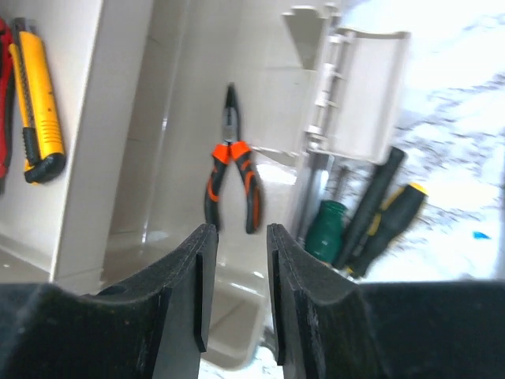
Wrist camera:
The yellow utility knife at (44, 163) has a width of 0.029 meters.
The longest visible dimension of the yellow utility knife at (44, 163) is 0.137 meters.
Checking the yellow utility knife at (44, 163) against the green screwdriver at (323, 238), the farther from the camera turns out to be the green screwdriver.
